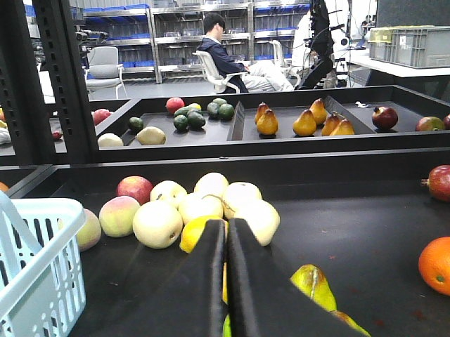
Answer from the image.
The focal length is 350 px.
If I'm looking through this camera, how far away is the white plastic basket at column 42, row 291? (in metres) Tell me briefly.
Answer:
About 0.375 m.
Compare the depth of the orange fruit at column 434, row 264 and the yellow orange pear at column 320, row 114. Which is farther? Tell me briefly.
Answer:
The yellow orange pear is the farther one.
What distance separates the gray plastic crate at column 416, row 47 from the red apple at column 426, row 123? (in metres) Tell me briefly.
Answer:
Around 1.215 m, point to point.
